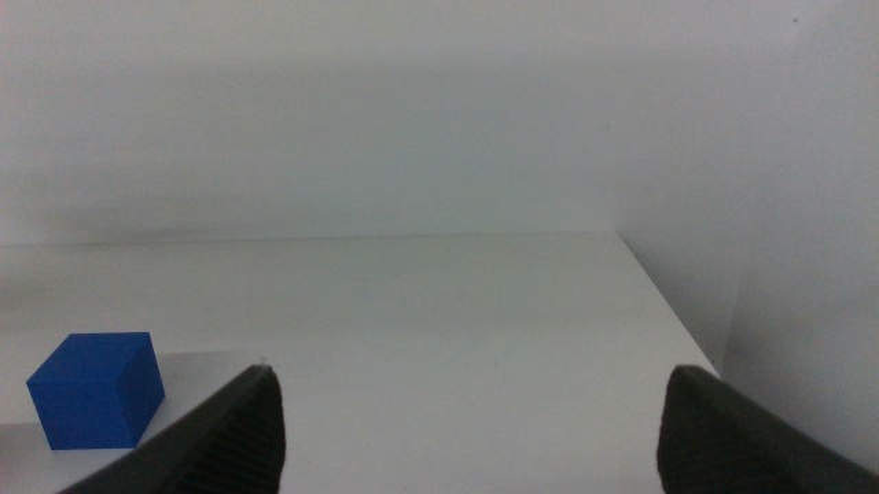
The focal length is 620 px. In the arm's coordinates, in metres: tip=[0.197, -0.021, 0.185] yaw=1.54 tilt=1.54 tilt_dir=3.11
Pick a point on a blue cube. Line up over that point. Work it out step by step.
Blue cube: at (95, 391)
Spot straight below the gripper: below the image
Error right in the image ≈ -0.203 m
Error up in the image ≈ 0.195 m
Image right, in the arm's axes = (cos(yaw), sin(yaw)) = (cos(1.54), sin(1.54)) = (0.031, 1.000)
Image up, in the arm's axes = (-sin(yaw), cos(yaw)) = (-1.000, 0.031)
Move = error right · image right + error up · image up = -0.203 · (0.031, 1.000) + 0.195 · (-1.000, 0.031) = (-0.201, -0.197) m
Goal = tip + move = (0.197, -0.021) + (-0.201, -0.197) = (-0.004, -0.218) m
Length of the move = √((-0.201)² + (-0.197)²) = 0.281 m
Lined up to begin with (within 0.02 m)? 0.281 ≥ 0.02, so no
